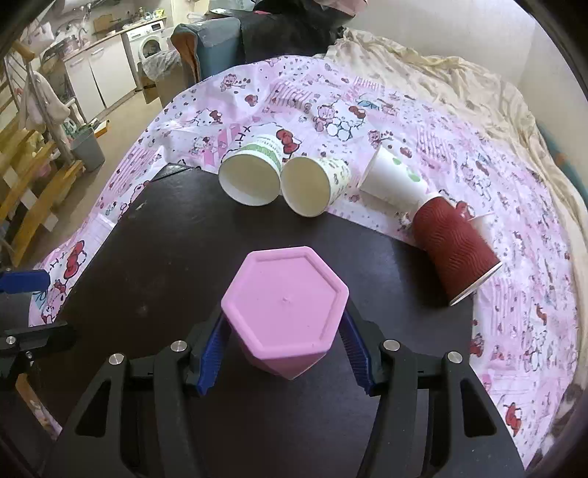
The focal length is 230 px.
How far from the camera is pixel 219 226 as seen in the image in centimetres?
25.3

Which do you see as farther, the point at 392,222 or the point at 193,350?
the point at 392,222

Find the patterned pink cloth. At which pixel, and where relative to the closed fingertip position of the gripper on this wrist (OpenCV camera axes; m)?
(404, 107), offset (0.323, -0.407, 0.336)

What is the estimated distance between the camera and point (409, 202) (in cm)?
25.3

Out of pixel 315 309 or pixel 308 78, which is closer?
pixel 315 309

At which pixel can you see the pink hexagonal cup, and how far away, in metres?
[284,307], 0.093 metres

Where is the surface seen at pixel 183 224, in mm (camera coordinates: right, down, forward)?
(-120, -24, 250)

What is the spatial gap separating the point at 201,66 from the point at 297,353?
21.24 inches

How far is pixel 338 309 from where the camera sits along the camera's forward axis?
0.302 ft

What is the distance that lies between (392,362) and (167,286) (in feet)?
0.708

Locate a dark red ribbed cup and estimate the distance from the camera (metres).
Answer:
[456,246], 0.195 metres

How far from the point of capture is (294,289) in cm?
9.8

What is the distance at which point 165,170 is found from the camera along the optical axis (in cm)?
29.5

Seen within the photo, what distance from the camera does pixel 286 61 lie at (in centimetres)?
42.4

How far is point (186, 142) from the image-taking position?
31.3 cm

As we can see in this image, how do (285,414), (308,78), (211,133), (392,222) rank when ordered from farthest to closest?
(308,78), (211,133), (392,222), (285,414)

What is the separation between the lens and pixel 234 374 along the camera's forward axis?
177mm

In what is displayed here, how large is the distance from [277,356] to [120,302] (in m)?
0.211

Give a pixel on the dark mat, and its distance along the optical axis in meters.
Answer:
(176,235), 0.242 meters

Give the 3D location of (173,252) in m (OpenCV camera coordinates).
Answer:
(-0.123, 0.009, 0.231)

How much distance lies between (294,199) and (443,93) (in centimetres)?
99.7
